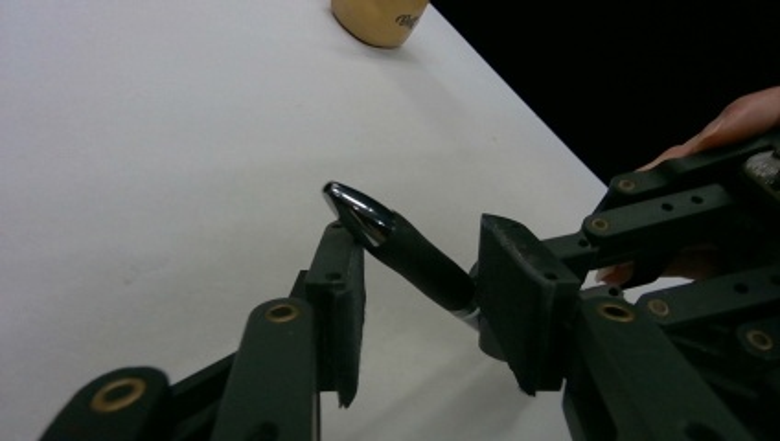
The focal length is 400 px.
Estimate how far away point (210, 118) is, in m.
0.203
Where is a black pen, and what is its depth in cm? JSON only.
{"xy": [390, 239], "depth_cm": 8.8}
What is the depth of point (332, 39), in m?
0.333
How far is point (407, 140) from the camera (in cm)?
29.6
